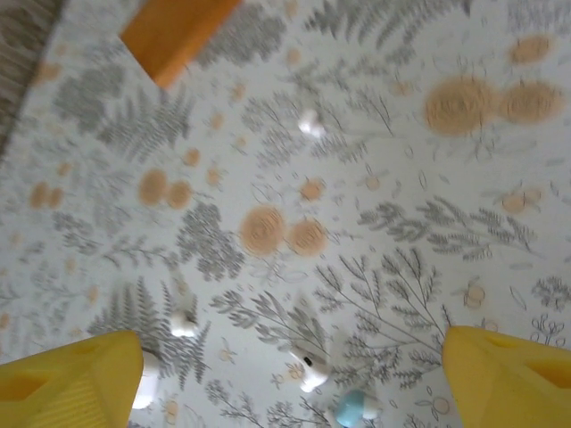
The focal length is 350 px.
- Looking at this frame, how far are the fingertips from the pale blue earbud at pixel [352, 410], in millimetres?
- 154 millimetres away.
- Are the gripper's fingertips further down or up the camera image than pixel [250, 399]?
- In the camera image, the gripper's fingertips appear further up.
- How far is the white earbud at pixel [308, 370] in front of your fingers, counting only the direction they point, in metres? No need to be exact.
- Something like 0.10 metres.
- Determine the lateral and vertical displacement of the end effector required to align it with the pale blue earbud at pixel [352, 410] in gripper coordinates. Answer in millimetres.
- It's 40 millimetres to the right and 130 millimetres down.
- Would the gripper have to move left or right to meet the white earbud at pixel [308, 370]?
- I'm going with right.
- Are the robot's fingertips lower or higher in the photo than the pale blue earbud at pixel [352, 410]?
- In the photo, the robot's fingertips appear higher than the pale blue earbud at pixel [352, 410].
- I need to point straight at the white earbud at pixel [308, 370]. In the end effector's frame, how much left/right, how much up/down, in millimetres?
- To center the white earbud at pixel [308, 370] on the tool axis, the gripper moves 13 millimetres to the right and 120 millimetres down.
